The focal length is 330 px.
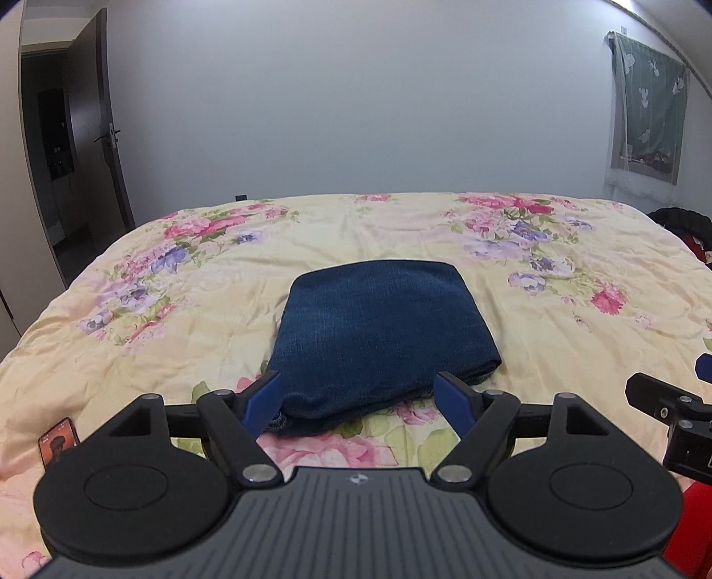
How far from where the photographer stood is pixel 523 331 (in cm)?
43.4

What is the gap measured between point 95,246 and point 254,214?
2387 mm

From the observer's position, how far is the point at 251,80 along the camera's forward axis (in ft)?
5.62

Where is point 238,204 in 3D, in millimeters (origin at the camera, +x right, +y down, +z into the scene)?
(-393, -305, 1019)

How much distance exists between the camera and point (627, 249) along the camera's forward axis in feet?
2.02

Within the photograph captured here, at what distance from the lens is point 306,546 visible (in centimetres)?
4.2

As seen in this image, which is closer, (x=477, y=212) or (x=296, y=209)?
(x=477, y=212)

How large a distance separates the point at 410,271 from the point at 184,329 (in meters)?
0.36

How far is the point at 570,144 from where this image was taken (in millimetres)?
1714

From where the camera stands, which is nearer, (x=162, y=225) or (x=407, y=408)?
(x=407, y=408)

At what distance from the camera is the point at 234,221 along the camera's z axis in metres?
0.86

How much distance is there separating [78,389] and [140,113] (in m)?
2.43

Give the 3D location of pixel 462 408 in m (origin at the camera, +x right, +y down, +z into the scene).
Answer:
(0.037, 0.039, 0.109)

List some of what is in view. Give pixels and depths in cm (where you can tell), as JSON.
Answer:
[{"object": "floral quilt", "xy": [177, 321], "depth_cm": 46.4}, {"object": "phone", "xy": [58, 443]}, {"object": "folded pants", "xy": [383, 339], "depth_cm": 39.2}]

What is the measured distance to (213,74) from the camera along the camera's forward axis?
168.0 centimetres

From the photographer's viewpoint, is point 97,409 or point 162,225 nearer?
point 97,409

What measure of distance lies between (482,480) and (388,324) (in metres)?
0.36

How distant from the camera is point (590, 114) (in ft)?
5.14
